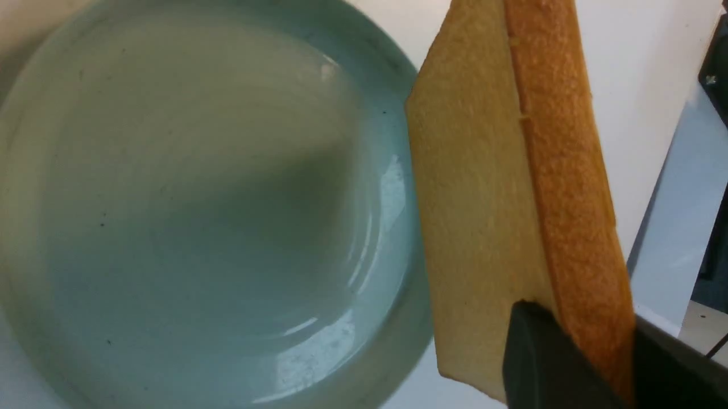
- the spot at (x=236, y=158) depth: 200 millimeters
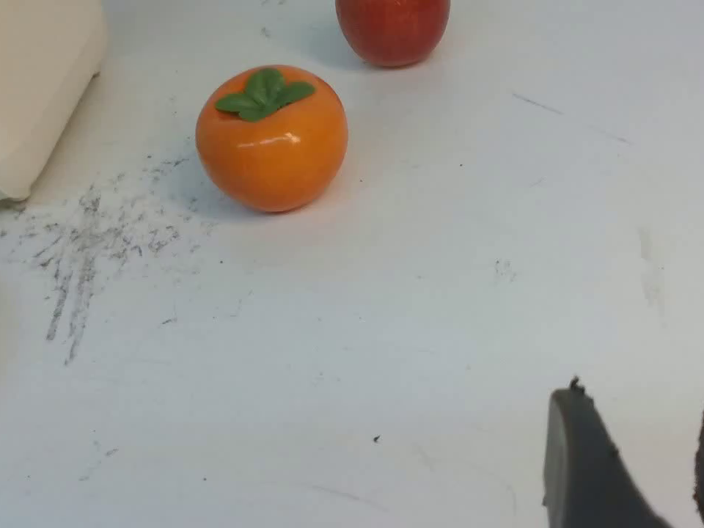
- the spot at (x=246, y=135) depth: 341 millimeters
